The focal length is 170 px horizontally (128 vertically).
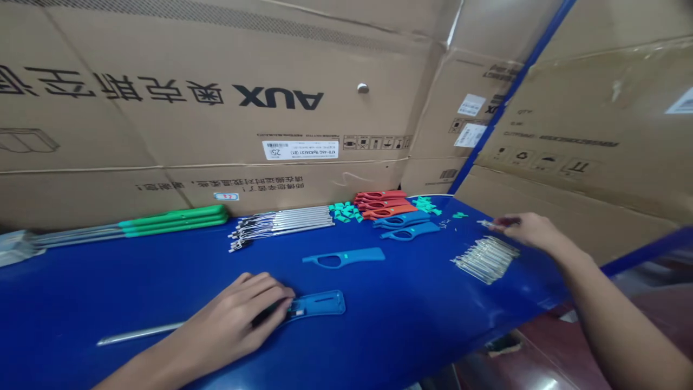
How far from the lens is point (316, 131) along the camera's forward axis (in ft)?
1.083

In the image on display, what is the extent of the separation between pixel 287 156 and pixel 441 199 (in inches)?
22.61

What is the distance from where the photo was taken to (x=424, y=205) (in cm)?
51.3

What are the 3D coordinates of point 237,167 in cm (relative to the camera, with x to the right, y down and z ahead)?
(-22.4, -7.0, 33.8)

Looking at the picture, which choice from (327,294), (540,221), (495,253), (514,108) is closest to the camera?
(327,294)

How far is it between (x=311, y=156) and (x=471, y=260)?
1.371ft

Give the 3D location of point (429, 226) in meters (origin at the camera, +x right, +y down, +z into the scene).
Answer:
(0.188, 0.100, 0.421)

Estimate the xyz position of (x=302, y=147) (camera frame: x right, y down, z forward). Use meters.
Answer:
(-0.100, -0.125, 0.346)

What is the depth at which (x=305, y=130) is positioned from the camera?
0.323 m

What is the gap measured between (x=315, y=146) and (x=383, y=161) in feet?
0.569

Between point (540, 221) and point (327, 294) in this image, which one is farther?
point (540, 221)

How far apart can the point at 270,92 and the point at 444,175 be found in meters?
0.536

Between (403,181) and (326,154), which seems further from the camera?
(403,181)

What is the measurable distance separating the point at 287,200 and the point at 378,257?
0.898 feet

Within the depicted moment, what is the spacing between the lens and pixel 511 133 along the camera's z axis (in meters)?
0.419

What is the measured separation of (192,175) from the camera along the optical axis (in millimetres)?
333

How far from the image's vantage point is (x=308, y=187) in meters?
0.424

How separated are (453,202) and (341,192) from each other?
43.4 centimetres

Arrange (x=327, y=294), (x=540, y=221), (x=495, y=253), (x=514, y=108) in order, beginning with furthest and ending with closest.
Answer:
(x=514, y=108)
(x=495, y=253)
(x=540, y=221)
(x=327, y=294)

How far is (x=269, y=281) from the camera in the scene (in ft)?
0.729

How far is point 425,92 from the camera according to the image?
0.354m

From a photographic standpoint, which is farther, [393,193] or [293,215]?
[393,193]

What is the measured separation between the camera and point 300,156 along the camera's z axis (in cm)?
35.6
